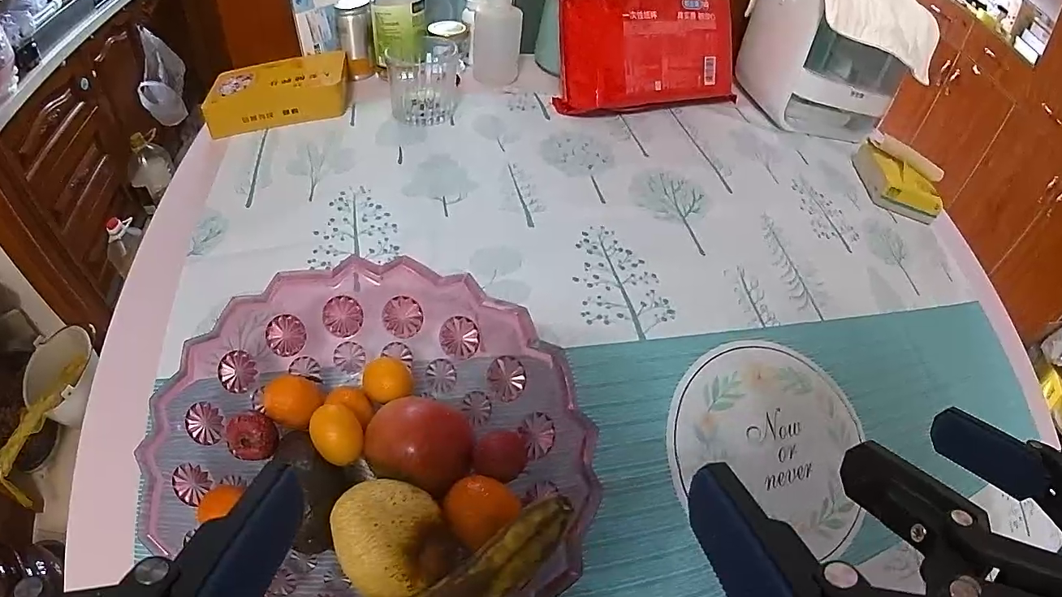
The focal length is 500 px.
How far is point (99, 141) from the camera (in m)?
1.091
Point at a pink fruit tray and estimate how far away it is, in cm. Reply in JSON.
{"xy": [473, 349], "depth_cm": 33.0}
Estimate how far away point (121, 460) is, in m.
0.305
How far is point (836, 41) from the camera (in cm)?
46.9
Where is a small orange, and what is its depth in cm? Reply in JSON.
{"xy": [482, 508], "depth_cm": 25.0}
